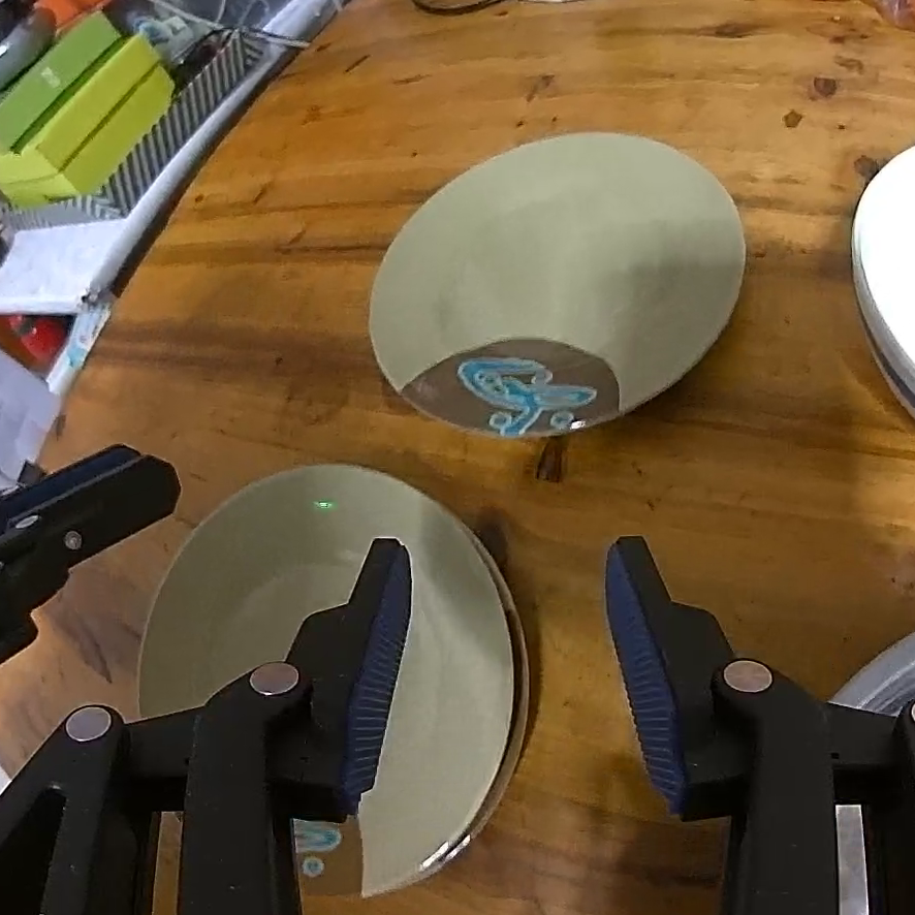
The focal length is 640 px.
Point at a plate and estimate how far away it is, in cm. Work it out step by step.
Location: (574, 270)
Edges: (383, 373), (731, 199)
Apparent size = √((731 − 383)² + (373 − 199)²) = 389 px
Physical size ≈ 14.8 cm
Distance from the camera = focal length × physical size ÷ apparent size = 640 × 14.8 ÷ 389 = 24.3 cm
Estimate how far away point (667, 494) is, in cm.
19.7
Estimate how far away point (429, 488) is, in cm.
22.7
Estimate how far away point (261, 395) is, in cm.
28.2
